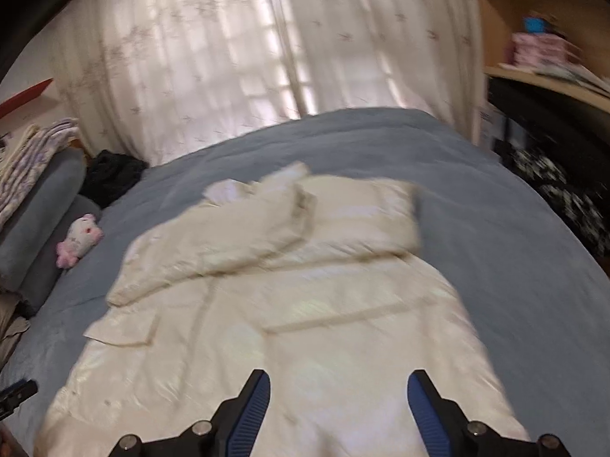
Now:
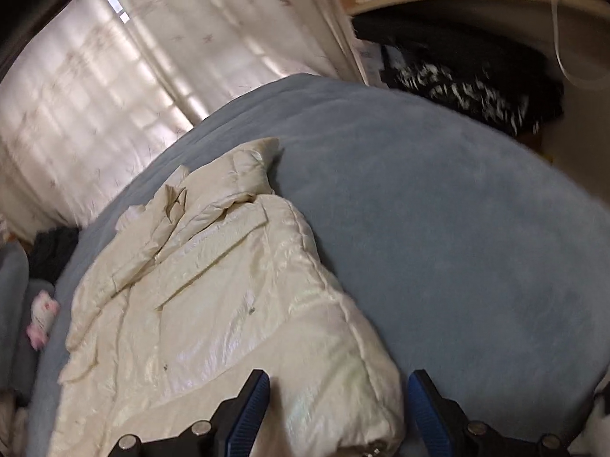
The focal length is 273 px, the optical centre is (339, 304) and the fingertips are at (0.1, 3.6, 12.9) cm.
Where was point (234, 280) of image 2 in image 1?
[394, 354]
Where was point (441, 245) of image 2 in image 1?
[566, 388]
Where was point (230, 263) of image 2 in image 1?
[386, 330]
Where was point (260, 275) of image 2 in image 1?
[429, 365]
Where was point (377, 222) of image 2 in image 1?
[521, 341]
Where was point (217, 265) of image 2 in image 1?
[366, 322]
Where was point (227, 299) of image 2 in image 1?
[383, 373]
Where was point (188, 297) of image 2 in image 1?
[319, 341]
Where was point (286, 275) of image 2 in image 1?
[466, 381]
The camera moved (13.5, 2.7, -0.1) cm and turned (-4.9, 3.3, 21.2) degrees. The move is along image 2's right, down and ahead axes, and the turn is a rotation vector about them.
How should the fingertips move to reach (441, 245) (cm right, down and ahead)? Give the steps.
In image 1: (566, 388)
Lens distortion: too large to triangulate
Depth ≈ 20.4 cm
Right of the camera ≈ 8.2 cm
Down from the camera ≈ -4.8 cm
Offset = (right, down, depth) - fingertips = (8.2, -4.8, 20.4) - (0.1, 3.6, 12.9) = (8.1, -8.4, 7.5) cm
Between the fingers? no
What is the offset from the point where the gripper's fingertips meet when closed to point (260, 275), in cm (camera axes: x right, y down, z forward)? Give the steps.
In image 1: (429, 365)
Lens distortion: small
Corrected for the turn = (429, 365) rotated by (4.9, -3.3, -21.2) degrees = (423, 308)
Parallax in x = 423 - 260 = 163 px
Pixels from centre = 423 - 339 = 84 px
Depth = (focal length × move right - pixels from centre × move ahead) / parallax = (273 × 13.5 - 84 × (-0.1)) / 163 = (3685.5 - (-8.4)) / 163 = 3693.9 / 163 = 22.7 cm
Right of the camera ≈ -6.8 cm
Down from the camera ≈ -2.5 cm
Offset = (right, down, depth) - fingertips = (-6.8, -2.5, 22.7) - (0.1, 3.6, 12.9) = (-6.9, -6.1, 9.8) cm
Between the fingers? no
